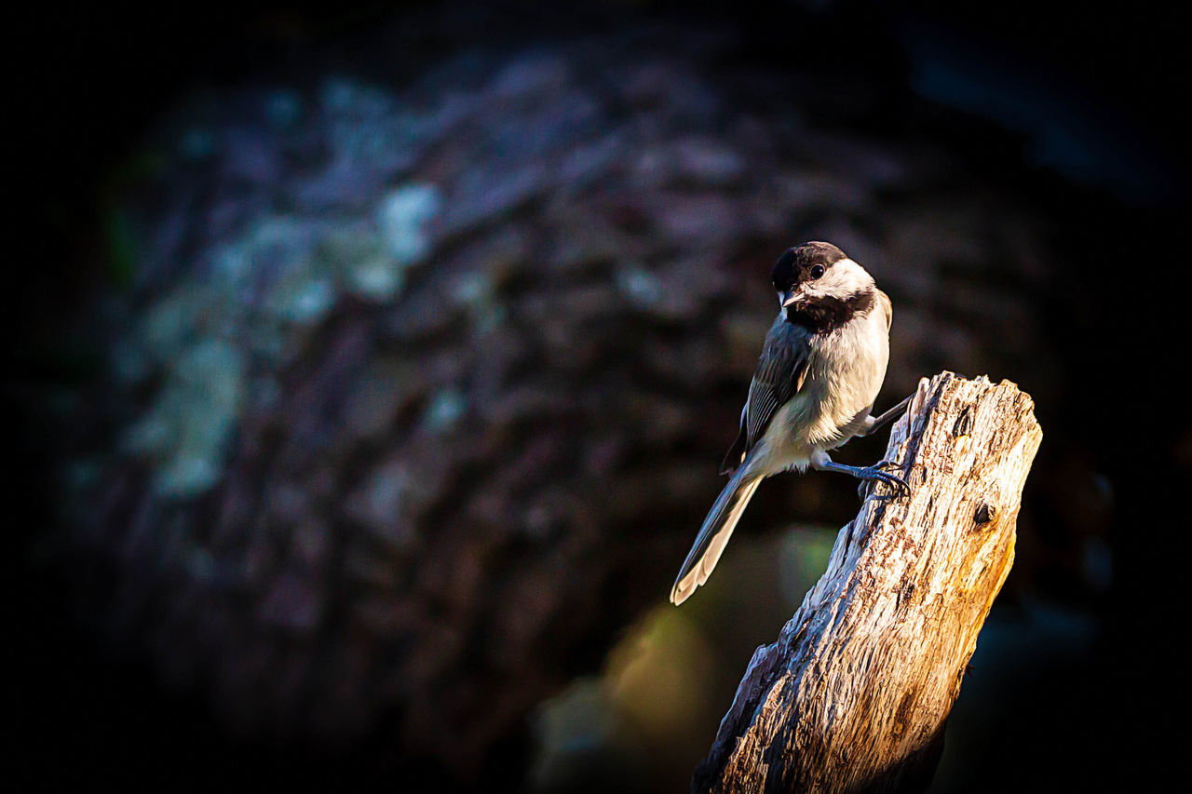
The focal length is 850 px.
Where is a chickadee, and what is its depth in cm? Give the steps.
Location: (803, 389)
Endpoints: (677, 603), (860, 267)
Span in pixels = sqrt((860 - 677)^2 + (603 - 267)^2) = 383 px
Physical span ≈ 11.0 cm
Depth = focal length * physical span / span in pixels = 850 * 11.0 / 383 = 24.4 cm
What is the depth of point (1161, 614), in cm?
34.6
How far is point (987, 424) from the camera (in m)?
0.232
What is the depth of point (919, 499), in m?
0.229
